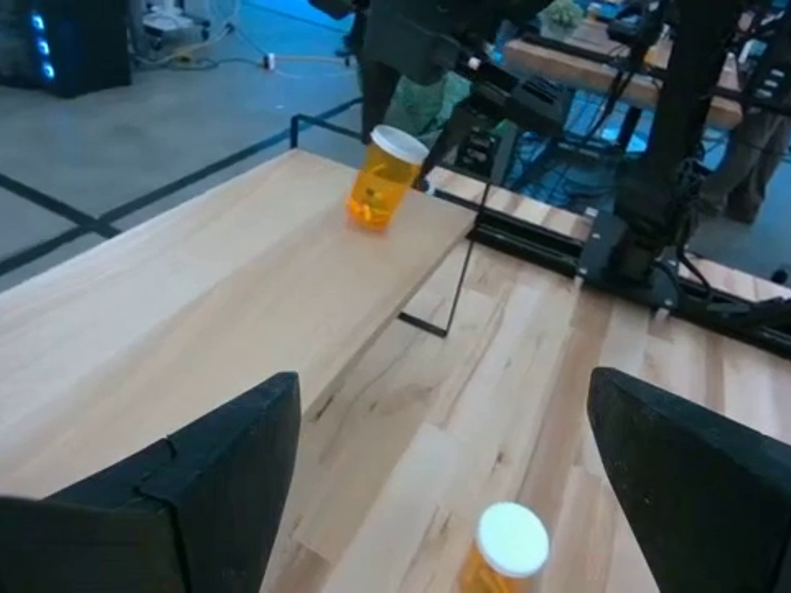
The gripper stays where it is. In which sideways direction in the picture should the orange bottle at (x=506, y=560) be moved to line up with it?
left
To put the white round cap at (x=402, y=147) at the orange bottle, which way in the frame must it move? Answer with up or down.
down
